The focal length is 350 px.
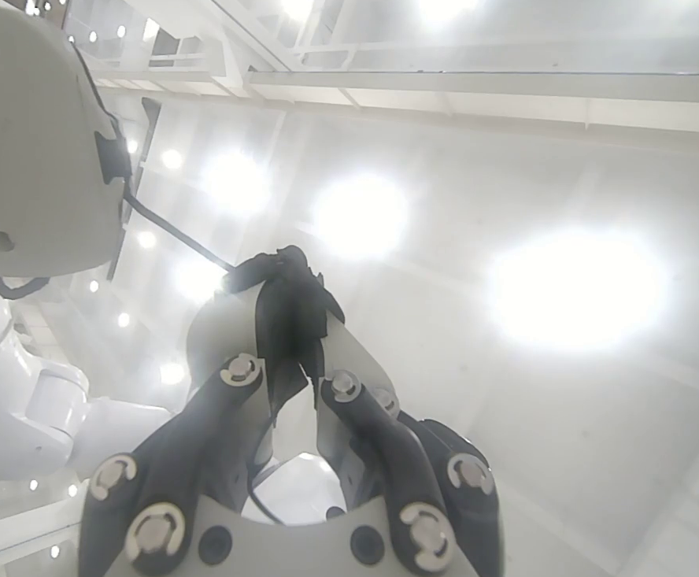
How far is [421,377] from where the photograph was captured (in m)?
4.742

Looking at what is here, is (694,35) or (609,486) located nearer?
(694,35)

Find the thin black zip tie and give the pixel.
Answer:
(175, 233)

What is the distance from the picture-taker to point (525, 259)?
14.191 ft

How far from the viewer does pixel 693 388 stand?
4.199 metres

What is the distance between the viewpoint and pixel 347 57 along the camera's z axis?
474.7 centimetres

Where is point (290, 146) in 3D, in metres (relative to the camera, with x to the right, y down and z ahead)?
(-0.932, -2.123, 5.171)

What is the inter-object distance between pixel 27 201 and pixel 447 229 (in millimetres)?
4658

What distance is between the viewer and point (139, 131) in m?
6.212

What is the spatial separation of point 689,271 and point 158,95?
26.230ft

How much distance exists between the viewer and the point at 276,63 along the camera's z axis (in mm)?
5085

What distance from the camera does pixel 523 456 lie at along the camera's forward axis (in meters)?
4.628

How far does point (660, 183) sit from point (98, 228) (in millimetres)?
4948

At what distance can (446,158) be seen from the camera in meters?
4.500

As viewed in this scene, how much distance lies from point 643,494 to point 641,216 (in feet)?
9.854

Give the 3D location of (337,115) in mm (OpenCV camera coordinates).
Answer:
(-234, -2413, 4950)

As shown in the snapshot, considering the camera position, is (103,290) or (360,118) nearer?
(360,118)

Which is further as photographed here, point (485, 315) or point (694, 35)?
point (485, 315)
